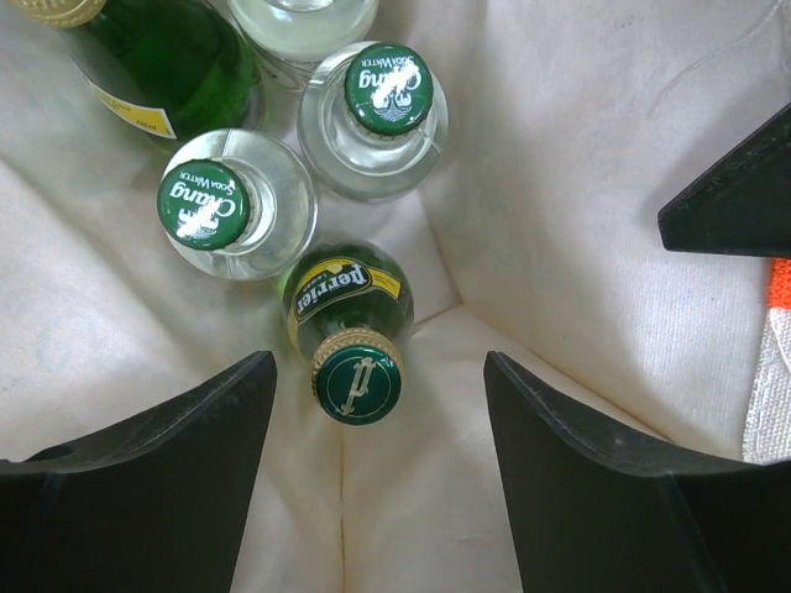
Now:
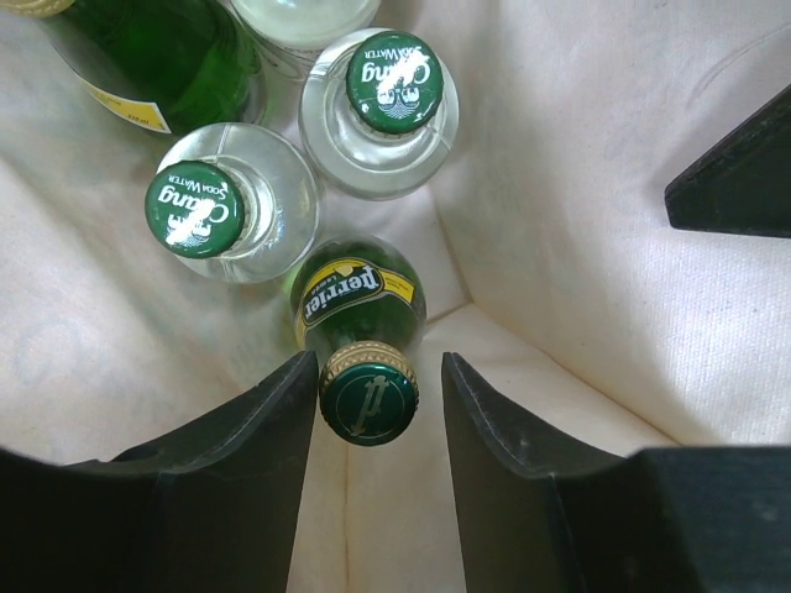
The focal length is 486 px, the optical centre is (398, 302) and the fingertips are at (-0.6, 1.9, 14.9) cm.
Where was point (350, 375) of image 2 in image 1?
[340, 357]
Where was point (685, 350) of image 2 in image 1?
[652, 337]
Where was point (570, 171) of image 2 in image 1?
[549, 175]
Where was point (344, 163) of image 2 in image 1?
[340, 166]
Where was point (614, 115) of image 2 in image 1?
[588, 123]
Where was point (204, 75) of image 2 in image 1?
[208, 85]
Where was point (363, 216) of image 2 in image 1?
[356, 222]
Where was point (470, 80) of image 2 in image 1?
[458, 92]
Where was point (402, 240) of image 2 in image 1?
[393, 245]
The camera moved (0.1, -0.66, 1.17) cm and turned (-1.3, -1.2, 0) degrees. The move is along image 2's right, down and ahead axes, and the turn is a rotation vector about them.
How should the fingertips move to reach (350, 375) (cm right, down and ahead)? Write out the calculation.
Match in image 1: (340, 357)
Lens distortion: small
Without the rotation = (340, 357) rotated by (1.3, 1.2, 0) degrees = (350, 346)
Parallax in y = 346 - 375 = -29 px
Pixels from centre = 346 - 302 = 44 px
Depth = (focal length · move down - pixels from centre · move ahead) / parallax = (486 · (-0.66) - 44 · 1.17) / (-29) = (-320.76 - 51.48) / (-29) = -372.24 / (-29) = 12.8 cm
Right of the camera = (x - centre x) · depth / focal length = (350 - 398) · 12.8 / 486 = -1.3 cm
Down from the camera = (y - centre y) · depth / focal length = (375 - 302) · 12.8 / 486 = 1.9 cm
Offset = (right, down, depth) - fingertips = (-1.3, 1.9, 12.8) - (-0.6, 1.9, 14.9) = (-0.7, 0.0, -2.1) cm
Between the fingers? maybe
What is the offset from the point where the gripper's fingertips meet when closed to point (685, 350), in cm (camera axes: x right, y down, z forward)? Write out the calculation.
Match in image 1: (652, 337)
Lens distortion: small
Without the rotation = (652, 337) rotated by (1.3, 1.2, 0) degrees = (665, 326)
Parallax in y = 326 - 350 = -24 px
Pixels from centre = 326 - 302 = 24 px
Depth = (focal length · move down - pixels from centre · move ahead) / parallax = (486 · (-0.66) - 24 · 1.17) / (-24) = (-320.76 - 28.08) / (-24) = -348.84 / (-24) = 14.5 cm
Right of the camera = (x - centre x) · depth / focal length = (685 - 398) · 14.5 / 486 = 8.6 cm
Down from the camera = (y - centre y) · depth / focal length = (350 - 302) · 14.5 / 486 = 1.4 cm
Offset = (right, down, depth) - fingertips = (8.6, 1.4, 14.5) - (-0.6, 1.9, 14.9) = (9.2, -0.5, -0.4) cm
Between the fingers? no
